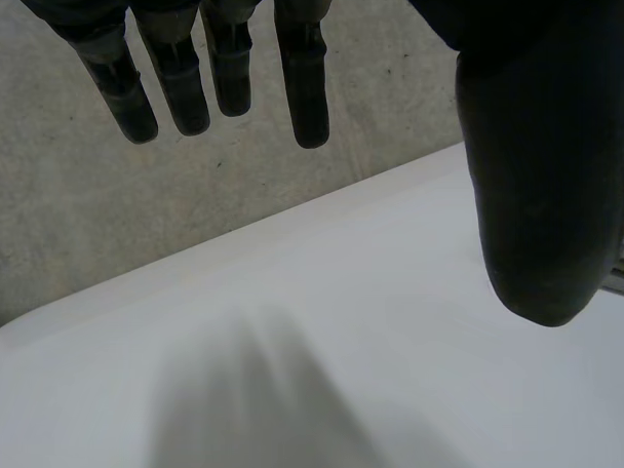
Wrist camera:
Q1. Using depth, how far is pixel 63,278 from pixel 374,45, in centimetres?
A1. 58.0 centimetres.

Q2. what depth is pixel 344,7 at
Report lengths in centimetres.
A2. 61.0 centimetres.

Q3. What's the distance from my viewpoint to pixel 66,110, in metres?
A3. 0.516 metres.

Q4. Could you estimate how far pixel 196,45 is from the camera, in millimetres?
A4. 552 millimetres.

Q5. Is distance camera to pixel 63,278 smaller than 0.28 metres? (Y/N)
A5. N.

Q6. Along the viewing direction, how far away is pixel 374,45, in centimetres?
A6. 63.7 centimetres.

